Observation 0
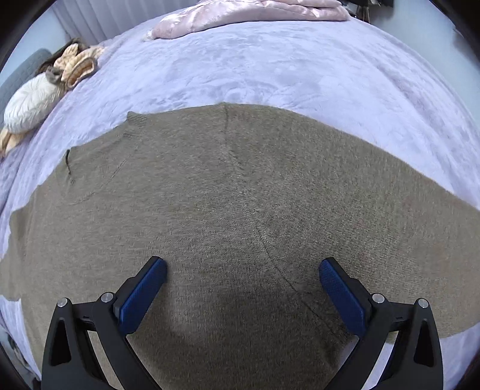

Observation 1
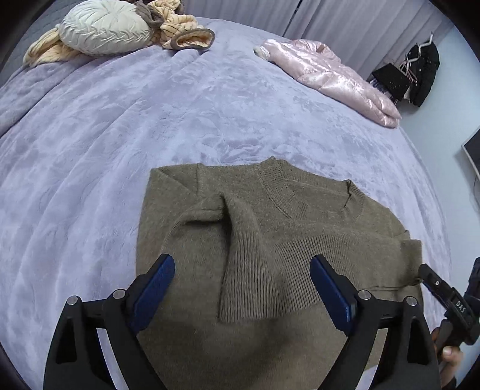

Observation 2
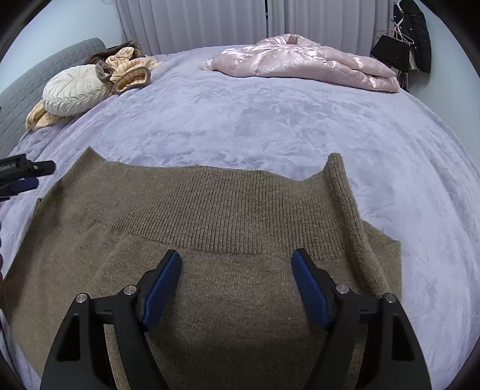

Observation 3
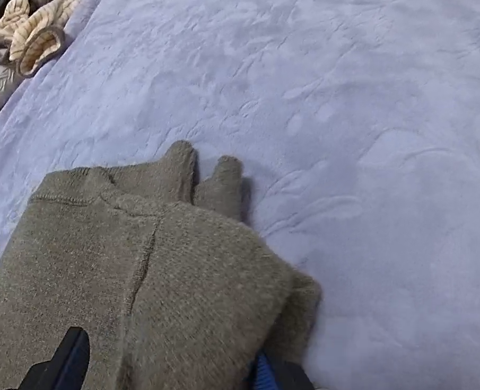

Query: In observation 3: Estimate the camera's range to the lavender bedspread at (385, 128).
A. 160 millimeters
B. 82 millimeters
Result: A
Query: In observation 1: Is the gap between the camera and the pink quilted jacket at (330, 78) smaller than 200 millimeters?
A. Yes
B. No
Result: B
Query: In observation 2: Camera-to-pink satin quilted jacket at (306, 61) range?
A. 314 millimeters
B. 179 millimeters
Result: A
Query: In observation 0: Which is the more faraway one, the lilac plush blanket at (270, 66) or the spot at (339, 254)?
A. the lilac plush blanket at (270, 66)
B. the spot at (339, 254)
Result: A
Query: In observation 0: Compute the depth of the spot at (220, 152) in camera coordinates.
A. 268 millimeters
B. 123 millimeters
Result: B
